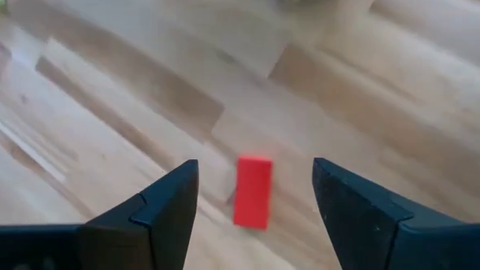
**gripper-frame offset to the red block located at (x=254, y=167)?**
0.008 meters right, 0.061 meters down and 0.106 meters forward

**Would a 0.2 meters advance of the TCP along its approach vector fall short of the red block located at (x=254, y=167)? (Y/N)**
N

